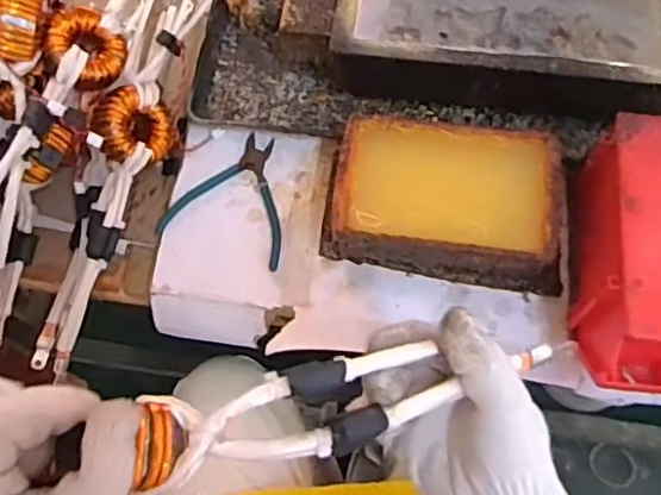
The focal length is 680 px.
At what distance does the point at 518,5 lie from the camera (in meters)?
0.68

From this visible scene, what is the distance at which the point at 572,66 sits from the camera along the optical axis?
64.8cm

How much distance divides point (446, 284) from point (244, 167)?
24.1 centimetres

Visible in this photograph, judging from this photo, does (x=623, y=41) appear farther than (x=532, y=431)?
Yes

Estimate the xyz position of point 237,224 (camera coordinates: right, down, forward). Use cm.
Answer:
(-9.3, -2.3, 68.7)

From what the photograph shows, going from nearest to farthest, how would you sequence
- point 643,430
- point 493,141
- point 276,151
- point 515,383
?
point 515,383
point 493,141
point 276,151
point 643,430

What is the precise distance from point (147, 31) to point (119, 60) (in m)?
0.06

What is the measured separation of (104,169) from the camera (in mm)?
718

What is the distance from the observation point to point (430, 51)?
2.181 feet

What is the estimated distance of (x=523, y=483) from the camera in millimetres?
358

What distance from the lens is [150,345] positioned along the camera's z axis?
1.20m

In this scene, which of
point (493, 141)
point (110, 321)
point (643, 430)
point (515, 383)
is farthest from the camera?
point (643, 430)

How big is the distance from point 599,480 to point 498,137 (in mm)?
1017

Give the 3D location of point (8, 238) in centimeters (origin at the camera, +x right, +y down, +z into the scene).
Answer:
(-30.1, -0.8, 64.0)

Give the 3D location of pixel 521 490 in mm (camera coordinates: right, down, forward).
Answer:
(100, 128, 358)

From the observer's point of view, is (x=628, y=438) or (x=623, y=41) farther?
(x=628, y=438)

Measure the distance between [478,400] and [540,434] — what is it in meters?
0.04

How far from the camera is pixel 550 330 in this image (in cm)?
63.2

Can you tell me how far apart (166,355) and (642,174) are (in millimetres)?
873

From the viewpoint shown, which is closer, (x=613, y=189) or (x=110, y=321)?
(x=613, y=189)

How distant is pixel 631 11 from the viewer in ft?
2.22

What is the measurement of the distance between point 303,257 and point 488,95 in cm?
25.0

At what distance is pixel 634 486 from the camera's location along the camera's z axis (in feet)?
4.51
